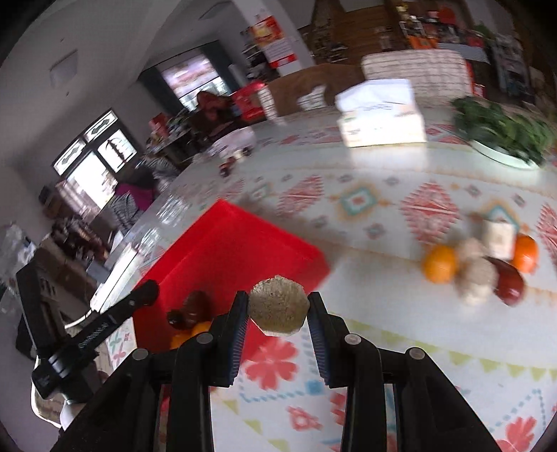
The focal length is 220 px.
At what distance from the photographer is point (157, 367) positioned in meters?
0.06

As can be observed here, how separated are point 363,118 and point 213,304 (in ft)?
1.12

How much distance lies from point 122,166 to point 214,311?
206.94 inches

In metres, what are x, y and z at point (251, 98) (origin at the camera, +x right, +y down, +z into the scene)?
(-0.328, -1.619, 2.410)

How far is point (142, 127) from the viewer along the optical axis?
13.277ft

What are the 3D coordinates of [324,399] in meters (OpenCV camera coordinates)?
(0.035, 0.129, 0.122)

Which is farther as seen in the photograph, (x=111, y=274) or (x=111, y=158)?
(x=111, y=158)

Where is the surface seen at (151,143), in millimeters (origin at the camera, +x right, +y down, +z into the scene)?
(-2700, -1823, 3867)

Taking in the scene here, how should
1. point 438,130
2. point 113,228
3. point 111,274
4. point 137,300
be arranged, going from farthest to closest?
point 113,228
point 111,274
point 438,130
point 137,300

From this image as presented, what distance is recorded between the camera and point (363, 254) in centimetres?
20.0

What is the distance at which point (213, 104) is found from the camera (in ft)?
9.85

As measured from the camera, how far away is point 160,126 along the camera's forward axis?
134.63 inches

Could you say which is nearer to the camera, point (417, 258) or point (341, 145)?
point (417, 258)

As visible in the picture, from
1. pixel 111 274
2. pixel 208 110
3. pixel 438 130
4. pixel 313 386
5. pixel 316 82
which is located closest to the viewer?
pixel 313 386

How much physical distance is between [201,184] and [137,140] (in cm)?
499.3

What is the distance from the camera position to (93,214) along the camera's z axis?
3.34 metres

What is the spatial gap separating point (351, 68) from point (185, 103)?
544.3cm

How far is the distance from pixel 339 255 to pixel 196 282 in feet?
0.64

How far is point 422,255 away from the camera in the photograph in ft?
0.55

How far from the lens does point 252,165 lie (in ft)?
1.59

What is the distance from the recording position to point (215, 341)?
73 mm

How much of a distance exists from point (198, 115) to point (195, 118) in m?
0.08

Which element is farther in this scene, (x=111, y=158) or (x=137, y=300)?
(x=111, y=158)
